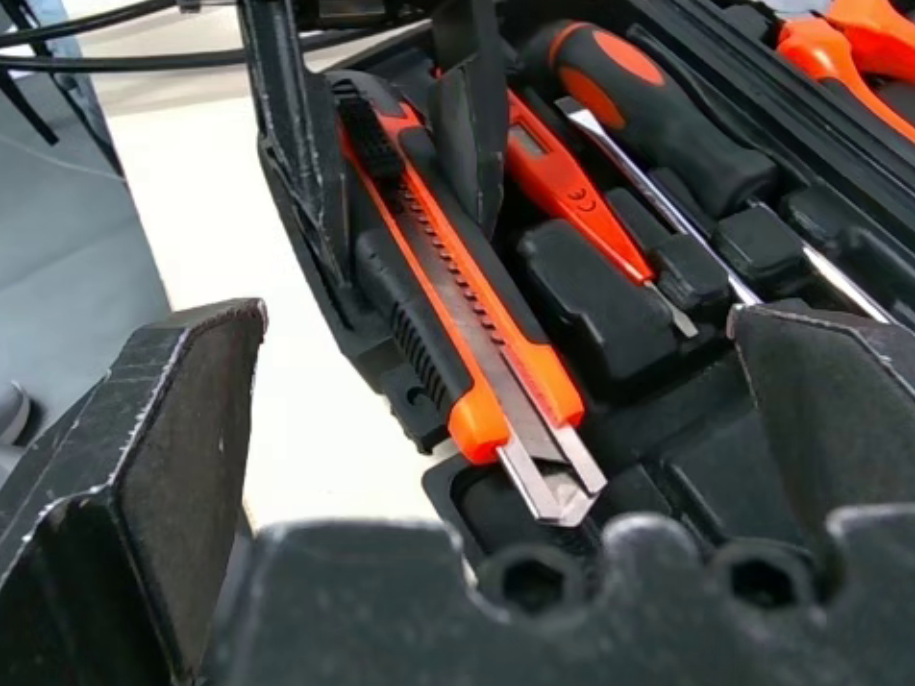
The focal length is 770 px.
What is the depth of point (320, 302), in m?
0.196
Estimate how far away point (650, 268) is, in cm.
20.0
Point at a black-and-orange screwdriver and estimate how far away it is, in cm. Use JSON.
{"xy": [544, 170], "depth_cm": 22.0}
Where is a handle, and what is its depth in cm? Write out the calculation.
Location: (608, 75)
Opposite edges: (625, 147), (679, 84)
Size in pixels = √((679 - 625)² + (147 - 84)²) = 83 px
Real size ≈ 2.4 cm
Depth = focal length · real size / size in pixels = 770 · 2.4 / 83 = 22.3 cm
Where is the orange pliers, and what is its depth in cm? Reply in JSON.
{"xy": [844, 37], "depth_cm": 22.8}
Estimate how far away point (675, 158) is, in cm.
22.0
